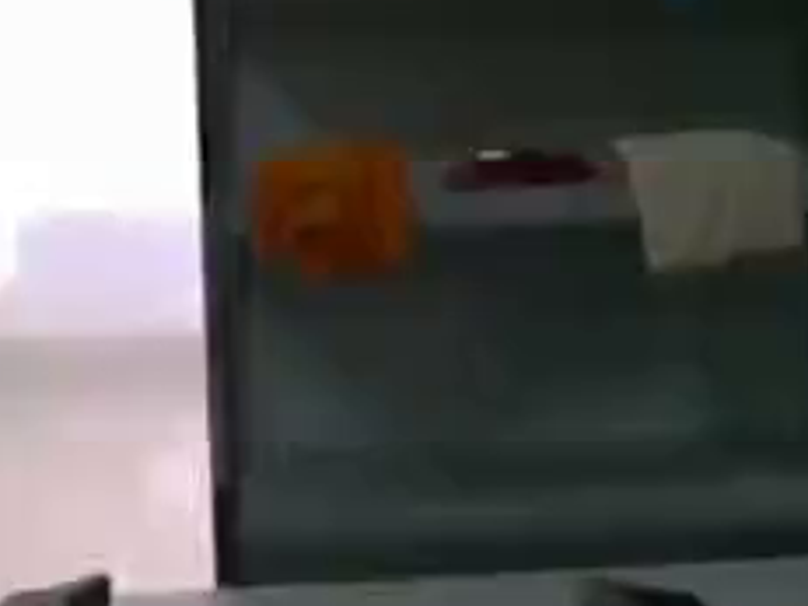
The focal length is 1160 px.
(1) narrower than 0.1 metres, the fabric near (711, 176)?
Solution: no
